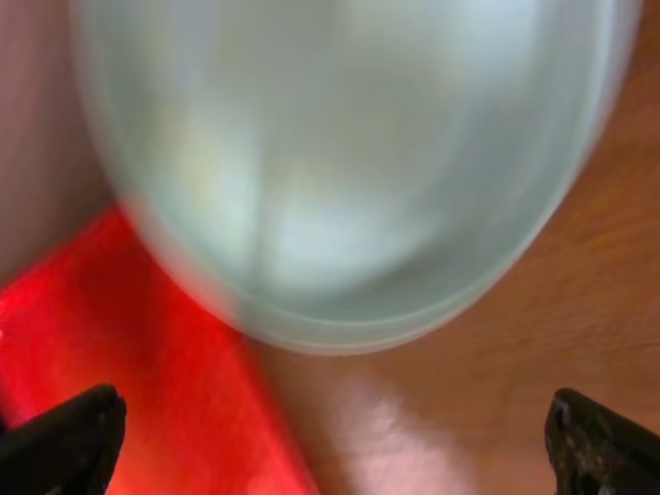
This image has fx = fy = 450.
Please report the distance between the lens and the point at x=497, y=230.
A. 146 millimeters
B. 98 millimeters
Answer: A.
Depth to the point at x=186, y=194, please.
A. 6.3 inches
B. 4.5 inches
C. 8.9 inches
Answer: C.
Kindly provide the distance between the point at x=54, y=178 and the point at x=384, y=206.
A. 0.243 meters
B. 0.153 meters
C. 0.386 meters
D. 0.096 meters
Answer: A.
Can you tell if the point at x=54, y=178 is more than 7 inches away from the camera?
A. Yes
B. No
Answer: A.
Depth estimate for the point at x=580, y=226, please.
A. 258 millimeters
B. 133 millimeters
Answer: B.
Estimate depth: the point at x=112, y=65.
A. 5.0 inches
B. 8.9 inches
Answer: B.
